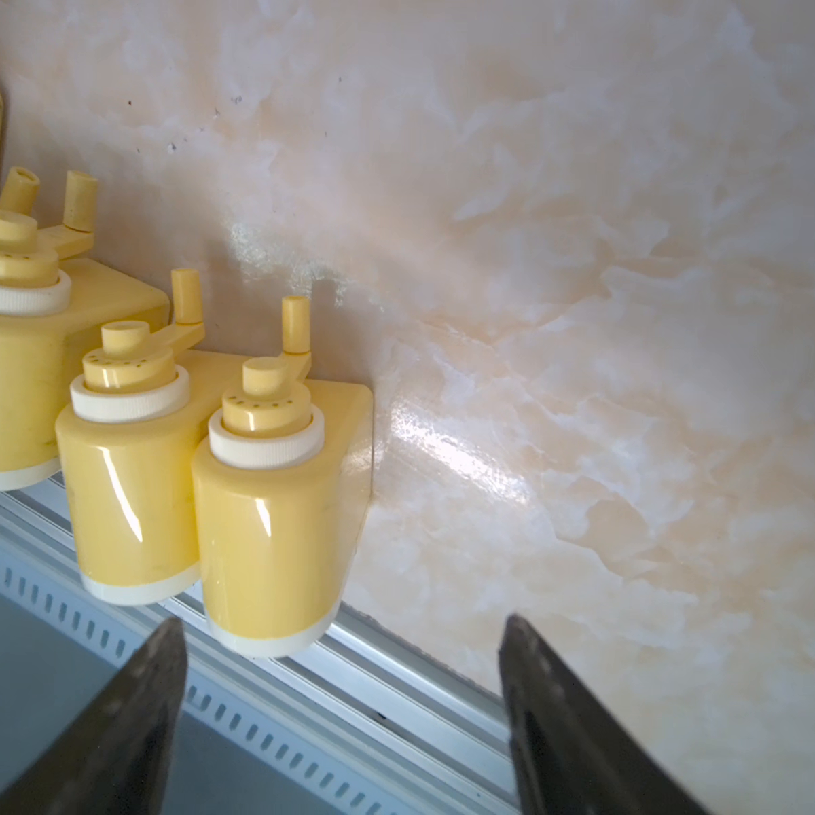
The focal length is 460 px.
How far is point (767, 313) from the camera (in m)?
0.154
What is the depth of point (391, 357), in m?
0.191
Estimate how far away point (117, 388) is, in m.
0.136
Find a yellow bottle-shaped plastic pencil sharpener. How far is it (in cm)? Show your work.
Position in the image: (283, 456)
Opposite edges: (282, 354), (282, 655)
Size in pixels = 655 - 354 = 301 px
Real size ≈ 8.6 cm
Depth = focal length * real size / size in pixels = 460 * 8.6 / 301 = 13.1 cm
